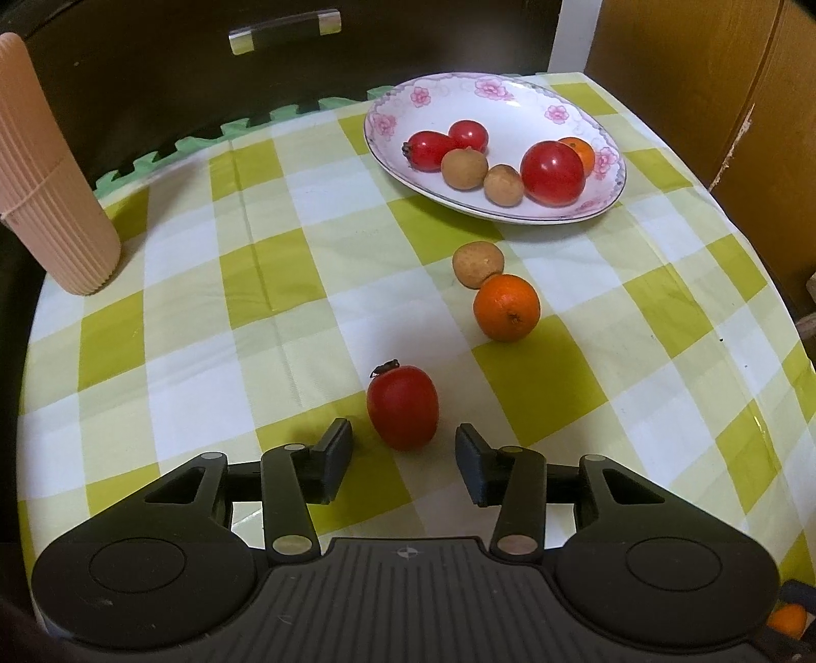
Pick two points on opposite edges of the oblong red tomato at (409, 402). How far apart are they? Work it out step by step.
Actual size ≈ 2.8 cm
Endpoints: (368, 413), (437, 396)
Apparent size = sqrt((437 - 368)^2 + (413 - 396)^2) = 71 px
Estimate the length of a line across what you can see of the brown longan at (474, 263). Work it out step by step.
Actual size ≈ 2.8 cm
Endpoints: (455, 277), (498, 248)
Apparent size = sqrt((498 - 455)^2 + (277 - 248)^2) = 52 px
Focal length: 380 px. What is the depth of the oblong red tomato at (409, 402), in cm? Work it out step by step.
Depth = focal length * actual size / apparent size = 380 * 2.8 / 71 = 15.0 cm
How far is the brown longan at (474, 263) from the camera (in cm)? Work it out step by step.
Depth = focal length * actual size / apparent size = 380 * 2.8 / 52 = 20.5 cm
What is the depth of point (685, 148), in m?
0.55
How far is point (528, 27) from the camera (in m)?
0.27
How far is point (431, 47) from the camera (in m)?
0.28
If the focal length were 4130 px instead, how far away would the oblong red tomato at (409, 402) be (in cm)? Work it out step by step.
Depth = focal length * actual size / apparent size = 4130 * 2.8 / 71 = 162.9 cm
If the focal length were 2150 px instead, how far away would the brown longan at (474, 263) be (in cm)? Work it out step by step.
Depth = focal length * actual size / apparent size = 2150 * 2.8 / 52 = 115.8 cm
